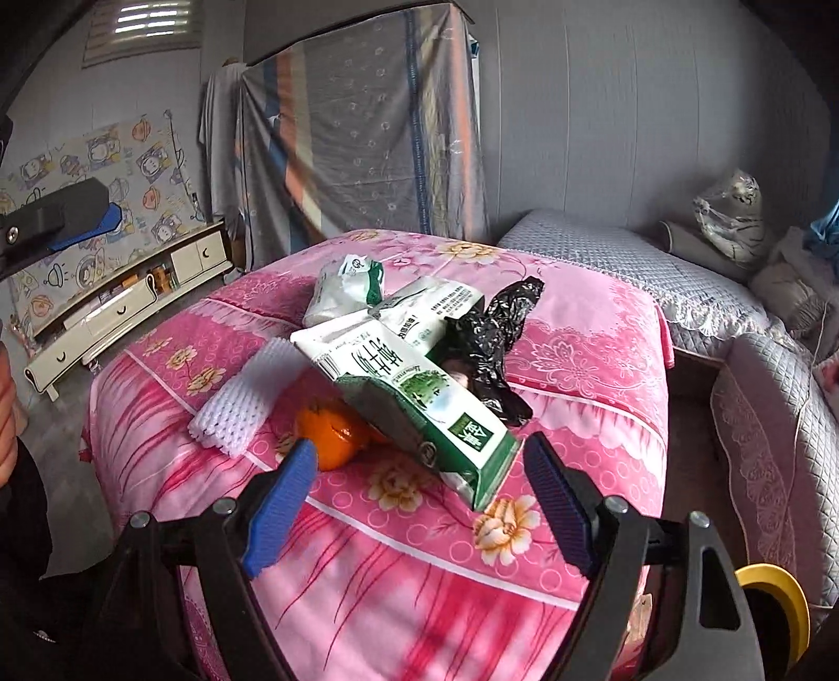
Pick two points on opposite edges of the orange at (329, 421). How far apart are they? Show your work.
Physical size ≈ 5.1 cm
Edge pixels: (315, 400), (353, 457)
Size in pixels = sqrt((353 - 315)^2 + (457 - 400)^2) = 69 px
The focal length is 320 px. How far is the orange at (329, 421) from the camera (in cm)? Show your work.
Depth = focal length * physical size / size in pixels = 320 * 5.1 / 69 = 23.7 cm
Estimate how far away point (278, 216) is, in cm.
181.3
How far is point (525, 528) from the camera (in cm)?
17.7
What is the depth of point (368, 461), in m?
0.235
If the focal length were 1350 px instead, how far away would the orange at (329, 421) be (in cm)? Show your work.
Depth = focal length * physical size / size in pixels = 1350 * 5.1 / 69 = 99.8 cm
